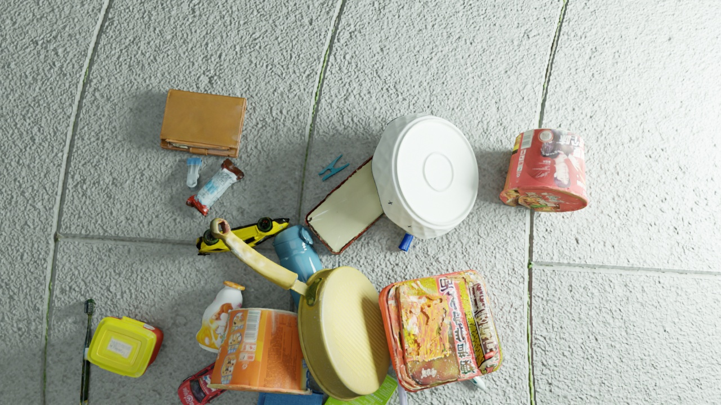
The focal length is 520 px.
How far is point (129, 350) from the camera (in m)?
0.767
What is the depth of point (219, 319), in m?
0.795
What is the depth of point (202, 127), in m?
0.861
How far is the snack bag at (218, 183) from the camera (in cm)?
86.7
